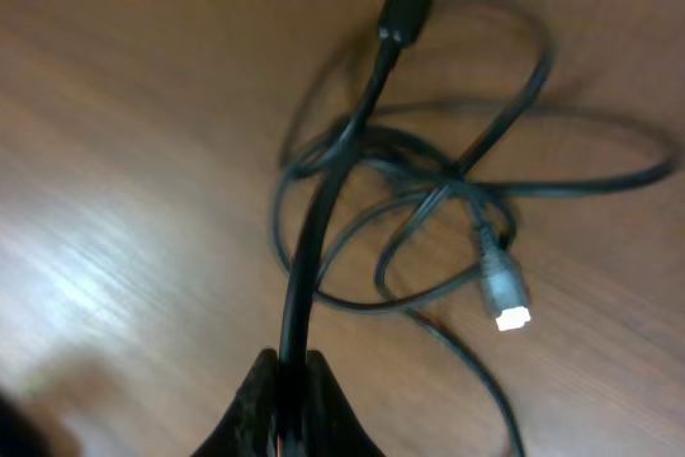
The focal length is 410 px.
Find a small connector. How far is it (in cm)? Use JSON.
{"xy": [504, 293], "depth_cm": 22.9}
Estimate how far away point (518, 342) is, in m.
0.228
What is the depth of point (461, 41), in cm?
23.8
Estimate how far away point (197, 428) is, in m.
0.306
